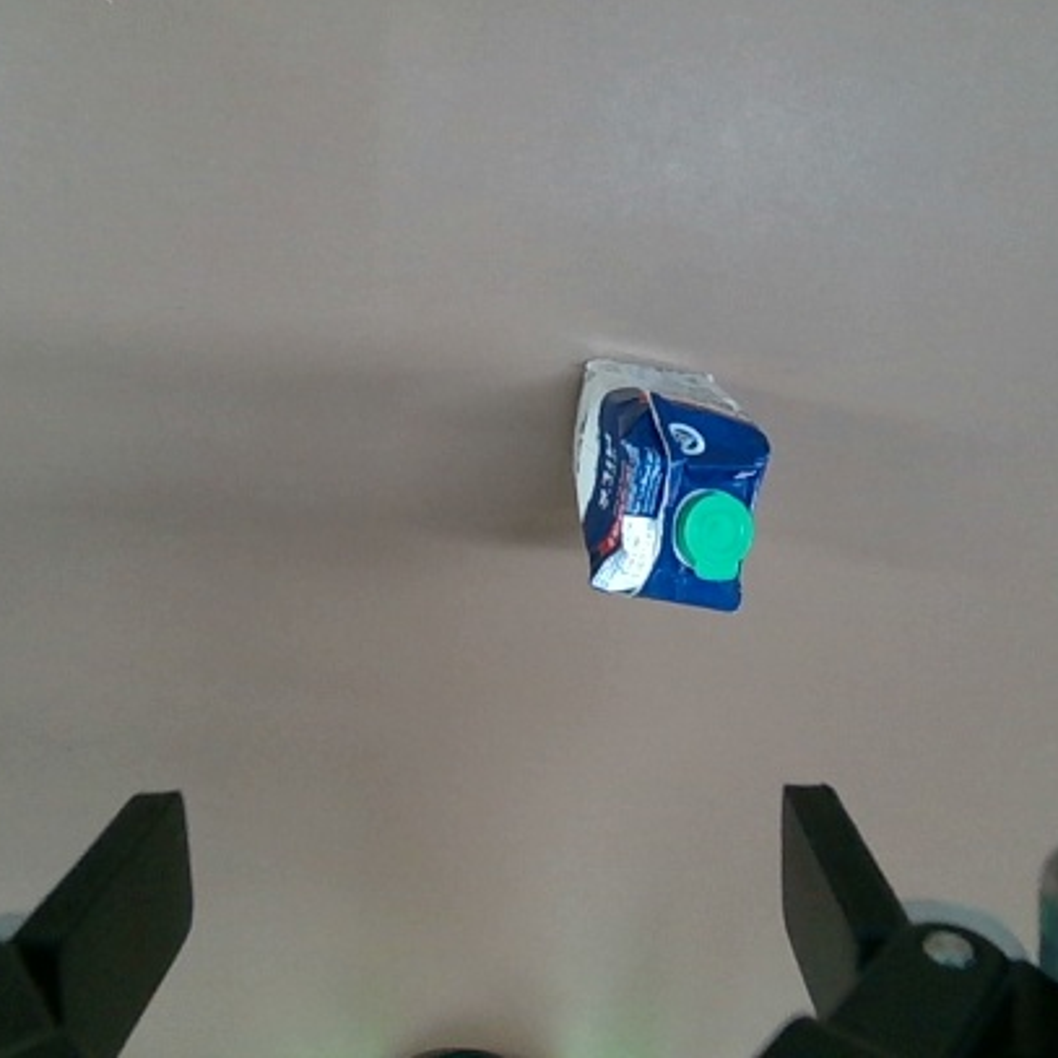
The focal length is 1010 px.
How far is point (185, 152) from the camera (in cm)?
56.4
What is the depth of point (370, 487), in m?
0.60
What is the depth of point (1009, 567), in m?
0.62
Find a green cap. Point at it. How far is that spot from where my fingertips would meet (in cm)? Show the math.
Where the fingertips would meet: at (486, 804), depth ≈ 16.4 cm
Green cap: at (716, 523), depth ≈ 41.2 cm
Ahead = object depth - fingertip depth = 41.2 - 16.4 = 24.8 cm
Right of the fingertips ≈ 7.8 cm
Down from the fingertips ≈ -2.5 cm
Distance = √(ahead² + right² + down²) = √(24.8² + 7.8² + (-2.5)²) = 26.1 cm
